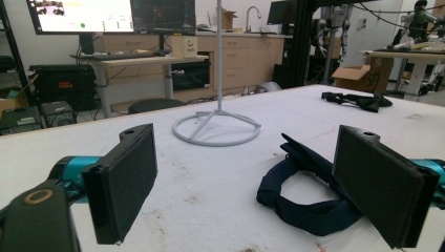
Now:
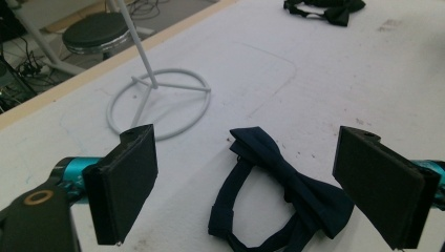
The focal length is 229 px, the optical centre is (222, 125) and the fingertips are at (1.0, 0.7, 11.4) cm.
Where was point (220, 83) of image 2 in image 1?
[268, 126]
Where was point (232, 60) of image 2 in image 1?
[279, 116]
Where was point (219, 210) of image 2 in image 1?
[270, 180]
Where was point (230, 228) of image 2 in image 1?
[278, 193]
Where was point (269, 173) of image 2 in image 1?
[314, 175]
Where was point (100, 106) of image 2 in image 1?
[167, 123]
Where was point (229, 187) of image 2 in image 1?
[279, 170]
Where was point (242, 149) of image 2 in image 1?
[293, 149]
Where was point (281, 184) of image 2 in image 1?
[326, 181]
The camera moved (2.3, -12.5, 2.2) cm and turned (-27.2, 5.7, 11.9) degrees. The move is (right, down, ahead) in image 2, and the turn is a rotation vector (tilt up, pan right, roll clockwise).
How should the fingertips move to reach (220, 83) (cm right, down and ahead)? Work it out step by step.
Match in image 1: (268, 126)
Lens distortion: small
With the camera's turn undone = (268, 126) rotated by (27.2, -5.7, -11.9) degrees = (236, 1)
Shift in y = 1 - 83 = -82 px
Pixels from centre = 1 - 125 = -124 px
Depth = (focal length * move down - pixels from centre * move ahead) / shift = (229 * (-12.5) - (-124) * 2.2) / (-82) = (-2862.5 - (-272.8)) / (-82) = -2589.7 / (-82) = 31.6 cm
Right of the camera = (x - centre x) * depth / focal length = (220 - 222) * 31.6 / 229 = -0.3 cm
Down from the camera = (y - centre y) * depth / focal length = (83 - 125) * 31.6 / 229 = -5.8 cm
From the fingertips = (right, down, depth) - fingertips = (-0.3, -5.8, 31.6) - (1.0, 0.7, 11.4) = (-1.3, -6.5, 20.2) cm
Would closing now pinch that exact spot? no
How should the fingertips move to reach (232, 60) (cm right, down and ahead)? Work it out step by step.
Match in image 1: (279, 116)
Lens distortion: small
With the camera's turn undone = (279, 116) rotated by (27.2, -5.7, -11.9) degrees = (246, -14)
Shift in y = -14 - 60 = -74 px
Pixels from centre = -14 - 125 = -139 px
Depth = (focal length * move down - pixels from centre * move ahead) / shift = (229 * (-12.5) - (-139) * 2.2) / (-74) = (-2862.5 - (-305.8)) / (-74) = -2556.7 / (-74) = 34.5 cm
Right of the camera = (x - centre x) * depth / focal length = (232 - 222) * 34.5 / 229 = 1.5 cm
Down from the camera = (y - centre y) * depth / focal length = (60 - 125) * 34.5 / 229 = -9.8 cm
From the fingertips = (right, down, depth) - fingertips = (1.5, -9.8, 34.5) - (1.0, 0.7, 11.4) = (0.5, -10.5, 23.1) cm
Would closing now pinch that exact spot? no
